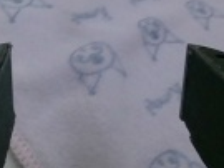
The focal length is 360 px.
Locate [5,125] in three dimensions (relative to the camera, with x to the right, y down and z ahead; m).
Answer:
(-0.026, 0.010, 0.086)

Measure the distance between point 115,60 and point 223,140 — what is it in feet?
0.330

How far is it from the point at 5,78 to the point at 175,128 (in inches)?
3.76

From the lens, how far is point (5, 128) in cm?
8.6

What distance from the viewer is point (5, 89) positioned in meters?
0.087

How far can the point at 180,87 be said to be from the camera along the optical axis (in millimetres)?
184

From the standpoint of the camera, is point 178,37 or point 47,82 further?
point 178,37

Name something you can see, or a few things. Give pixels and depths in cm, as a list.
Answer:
- printed cloth (143, 22): 21.1 cm

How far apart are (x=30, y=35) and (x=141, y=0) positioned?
8.5cm

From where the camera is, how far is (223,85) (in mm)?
87

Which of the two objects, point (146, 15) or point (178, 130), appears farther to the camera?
point (146, 15)

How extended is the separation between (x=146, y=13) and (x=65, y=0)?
5.0 centimetres

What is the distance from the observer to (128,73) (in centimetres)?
17.7

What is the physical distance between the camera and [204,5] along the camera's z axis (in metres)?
0.247

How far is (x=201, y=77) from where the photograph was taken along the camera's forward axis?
9.6 cm

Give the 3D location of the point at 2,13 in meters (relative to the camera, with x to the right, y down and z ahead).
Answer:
(-0.055, -0.035, 0.175)

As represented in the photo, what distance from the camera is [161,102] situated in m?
0.172

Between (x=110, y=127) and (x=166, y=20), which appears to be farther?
(x=166, y=20)
